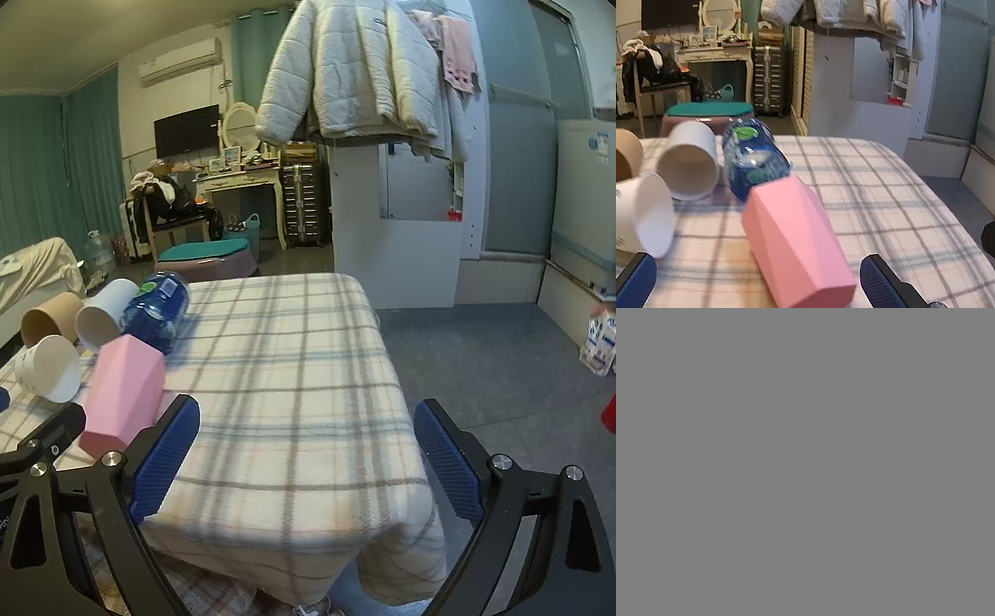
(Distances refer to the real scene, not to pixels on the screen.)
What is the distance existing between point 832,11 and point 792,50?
5.056 feet

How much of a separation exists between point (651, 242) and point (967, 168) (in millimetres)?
1921

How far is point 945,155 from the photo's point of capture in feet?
5.025

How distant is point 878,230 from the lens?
244 millimetres

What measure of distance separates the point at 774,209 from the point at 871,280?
8.8cm

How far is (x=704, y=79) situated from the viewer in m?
2.367

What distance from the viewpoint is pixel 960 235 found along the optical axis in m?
0.244

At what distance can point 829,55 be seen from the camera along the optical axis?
1.176m

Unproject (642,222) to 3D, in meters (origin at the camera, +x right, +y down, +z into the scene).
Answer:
(-0.124, 0.051, 0.156)

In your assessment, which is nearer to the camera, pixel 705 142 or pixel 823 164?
pixel 705 142

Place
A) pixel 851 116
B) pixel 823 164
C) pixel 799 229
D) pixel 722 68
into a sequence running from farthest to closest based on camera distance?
pixel 722 68 > pixel 851 116 > pixel 823 164 > pixel 799 229

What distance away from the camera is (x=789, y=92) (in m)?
2.463

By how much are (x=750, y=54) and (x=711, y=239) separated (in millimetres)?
2252

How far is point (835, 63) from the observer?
1196 mm

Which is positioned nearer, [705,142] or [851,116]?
[705,142]

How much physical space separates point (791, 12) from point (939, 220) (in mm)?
932

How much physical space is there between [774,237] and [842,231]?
4.20 inches

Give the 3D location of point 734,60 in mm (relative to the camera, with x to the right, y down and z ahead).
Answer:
(-624, -895, 2164)

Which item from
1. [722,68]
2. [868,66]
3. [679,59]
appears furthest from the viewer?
[722,68]

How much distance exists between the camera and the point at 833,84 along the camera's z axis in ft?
4.071

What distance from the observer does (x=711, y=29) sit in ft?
7.467

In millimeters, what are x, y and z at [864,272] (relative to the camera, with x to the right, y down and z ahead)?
(29, 53, 104)

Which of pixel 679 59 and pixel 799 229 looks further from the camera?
pixel 679 59
